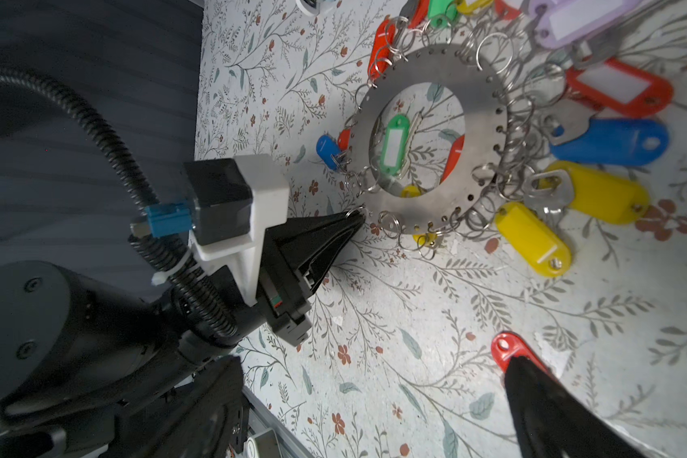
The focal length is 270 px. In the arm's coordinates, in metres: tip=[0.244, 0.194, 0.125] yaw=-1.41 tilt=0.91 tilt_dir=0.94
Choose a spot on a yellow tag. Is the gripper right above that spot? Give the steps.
Yellow tag: pixel (535, 242)
Going straight down, the gripper lands at: (487, 313)
Error right in the picture ≈ 0.033 m
Error up in the picture ≈ 0.042 m
Picture right, in the arm's axes = (cos(yaw), sin(yaw)) = (cos(-1.41), sin(-1.41)) = (0.160, -0.987)
Picture up, in the arm's axes = (-sin(yaw), cos(yaw)) = (0.987, 0.160)
Move = error right × picture right + error up × picture up = 0.033 × (0.160, -0.987) + 0.042 × (0.987, 0.160) = (0.047, -0.026) m
Target = tip + move = (0.244, 0.194) + (0.047, -0.026) = (0.291, 0.168) m
Distance to move = √(0.047² + (-0.026)²) = 0.054 m
Lined up (within 0.02 m)? 0.054 ≥ 0.02, so no
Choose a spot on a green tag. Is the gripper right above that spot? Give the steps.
Green tag: pixel (392, 154)
Going straight down, the gripper lands at: (487, 313)
Error right in the picture ≈ -0.071 m
Error up in the picture ≈ 0.117 m
Picture right, in the arm's axes = (cos(yaw), sin(yaw)) = (cos(-1.41), sin(-1.41)) = (0.160, -0.987)
Picture up, in the arm's axes = (-sin(yaw), cos(yaw)) = (0.987, 0.160)
Move = error right × picture right + error up × picture up = -0.071 × (0.160, -0.987) + 0.117 × (0.987, 0.160) = (0.104, 0.089) m
Target = tip + move = (0.244, 0.194) + (0.104, 0.089) = (0.348, 0.283) m
Distance to move = √(0.104² + 0.089²) = 0.137 m
Lined up (within 0.02 m)? 0.137 ≥ 0.02, so no
